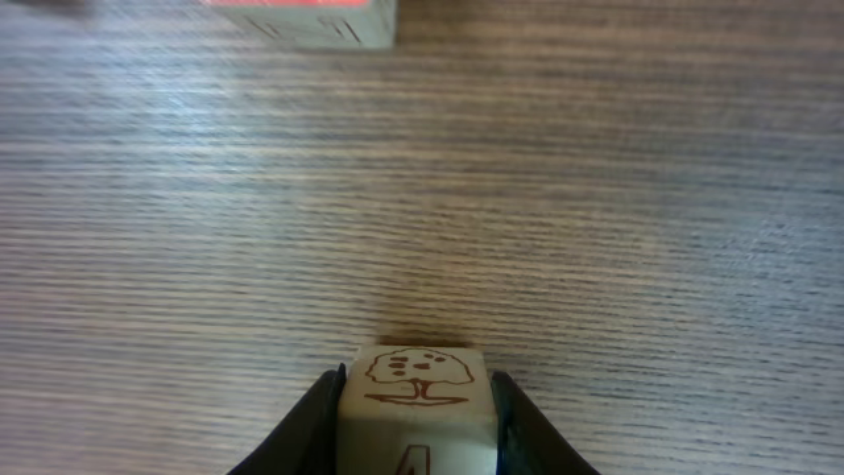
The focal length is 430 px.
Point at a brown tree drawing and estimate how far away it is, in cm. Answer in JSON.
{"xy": [423, 367], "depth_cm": 9.5}
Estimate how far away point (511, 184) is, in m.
0.102
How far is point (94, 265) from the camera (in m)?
0.113
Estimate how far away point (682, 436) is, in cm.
11.0
